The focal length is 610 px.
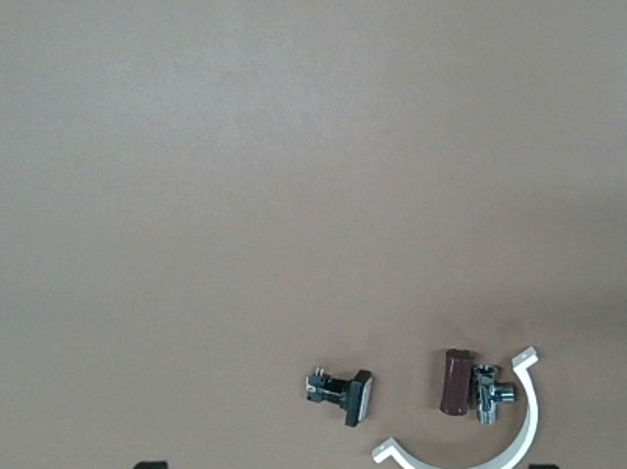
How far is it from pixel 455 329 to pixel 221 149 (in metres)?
0.292

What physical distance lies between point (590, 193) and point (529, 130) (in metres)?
0.084

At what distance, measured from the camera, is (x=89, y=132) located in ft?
2.070

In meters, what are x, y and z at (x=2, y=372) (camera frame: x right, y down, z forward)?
(-0.336, 0.152, 0.692)

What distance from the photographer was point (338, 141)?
0.588 m

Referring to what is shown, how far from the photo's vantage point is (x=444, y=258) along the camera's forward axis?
0.587m

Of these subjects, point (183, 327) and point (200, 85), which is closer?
point (200, 85)

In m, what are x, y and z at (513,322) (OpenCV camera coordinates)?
(0.200, 0.088, 0.583)

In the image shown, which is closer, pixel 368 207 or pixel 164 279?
pixel 368 207

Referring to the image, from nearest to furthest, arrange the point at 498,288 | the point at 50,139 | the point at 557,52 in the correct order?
the point at 557,52 < the point at 498,288 < the point at 50,139

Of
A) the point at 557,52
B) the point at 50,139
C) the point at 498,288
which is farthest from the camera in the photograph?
the point at 50,139

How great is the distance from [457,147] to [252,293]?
9.86 inches

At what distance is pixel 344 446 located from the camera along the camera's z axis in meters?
0.635

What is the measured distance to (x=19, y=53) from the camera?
2.071ft

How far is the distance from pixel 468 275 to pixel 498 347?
81 millimetres

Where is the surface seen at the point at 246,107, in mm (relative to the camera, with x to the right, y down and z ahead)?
(-62, -121, 599)

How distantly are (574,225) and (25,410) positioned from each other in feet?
2.021

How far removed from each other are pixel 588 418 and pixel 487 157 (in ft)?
0.942

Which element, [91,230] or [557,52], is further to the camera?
[91,230]

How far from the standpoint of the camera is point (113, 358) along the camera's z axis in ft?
2.186

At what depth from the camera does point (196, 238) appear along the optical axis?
629mm

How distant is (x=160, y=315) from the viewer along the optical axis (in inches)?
25.55

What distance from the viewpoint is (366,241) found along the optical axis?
0.598 meters
